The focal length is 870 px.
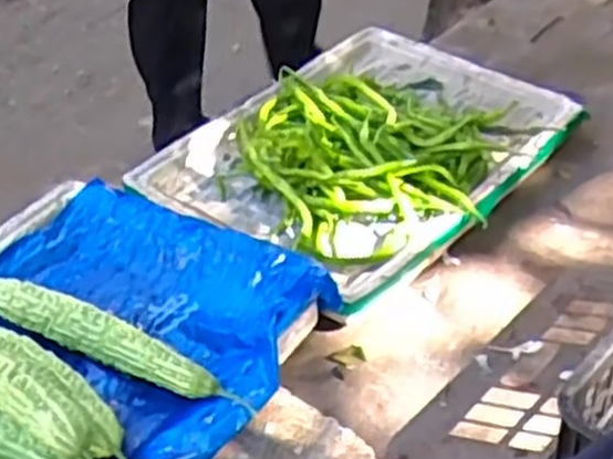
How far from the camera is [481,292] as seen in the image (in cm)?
114.8

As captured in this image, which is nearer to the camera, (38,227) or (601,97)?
(38,227)

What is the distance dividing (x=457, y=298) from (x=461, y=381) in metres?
0.140

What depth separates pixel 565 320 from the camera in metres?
1.096

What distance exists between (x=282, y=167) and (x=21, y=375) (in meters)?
0.456

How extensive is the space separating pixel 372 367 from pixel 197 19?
1.602 m

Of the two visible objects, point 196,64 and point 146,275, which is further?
point 196,64

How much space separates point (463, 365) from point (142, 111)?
166.2cm

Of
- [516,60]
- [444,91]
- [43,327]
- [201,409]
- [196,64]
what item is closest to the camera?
[201,409]

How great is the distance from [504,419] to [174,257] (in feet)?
1.508

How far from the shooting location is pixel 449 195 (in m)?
1.191

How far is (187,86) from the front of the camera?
89.71 inches

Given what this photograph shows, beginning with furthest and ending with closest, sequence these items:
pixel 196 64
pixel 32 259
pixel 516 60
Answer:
pixel 196 64 > pixel 516 60 > pixel 32 259

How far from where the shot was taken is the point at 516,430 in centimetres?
97.0

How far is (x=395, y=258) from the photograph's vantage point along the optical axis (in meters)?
1.129

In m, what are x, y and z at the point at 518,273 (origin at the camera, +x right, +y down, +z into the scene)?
(0.290, 0.060, 1.178)

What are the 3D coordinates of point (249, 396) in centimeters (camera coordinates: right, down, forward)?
(-6.1, 18.0, 93.9)

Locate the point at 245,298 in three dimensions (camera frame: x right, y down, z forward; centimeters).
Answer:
(-7.1, 8.0, 102.3)

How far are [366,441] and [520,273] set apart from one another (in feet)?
1.175

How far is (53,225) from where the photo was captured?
1209 mm

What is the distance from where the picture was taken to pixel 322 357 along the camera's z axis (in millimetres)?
1064

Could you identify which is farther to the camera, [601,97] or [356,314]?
[601,97]

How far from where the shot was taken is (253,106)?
4.634 feet
